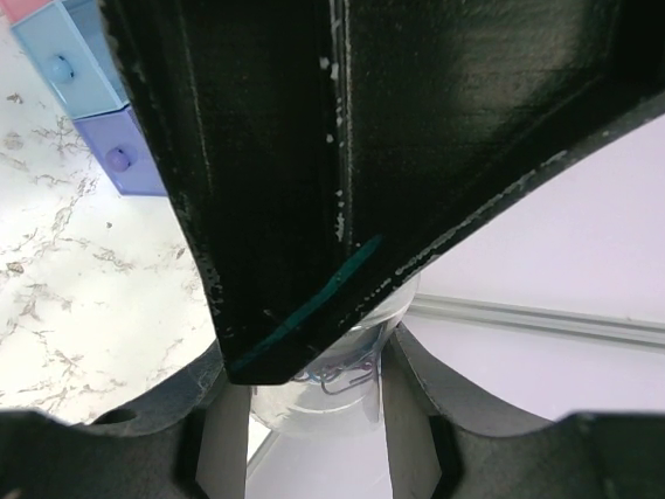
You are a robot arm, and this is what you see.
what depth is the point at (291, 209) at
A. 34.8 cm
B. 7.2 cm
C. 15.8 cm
B
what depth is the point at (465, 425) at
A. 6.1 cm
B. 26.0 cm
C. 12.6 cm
A
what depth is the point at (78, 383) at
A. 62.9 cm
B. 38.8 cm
B
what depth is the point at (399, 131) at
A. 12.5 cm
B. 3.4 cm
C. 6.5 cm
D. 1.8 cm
C
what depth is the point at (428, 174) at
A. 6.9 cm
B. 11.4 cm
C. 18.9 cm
A
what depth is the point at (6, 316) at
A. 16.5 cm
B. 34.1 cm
B
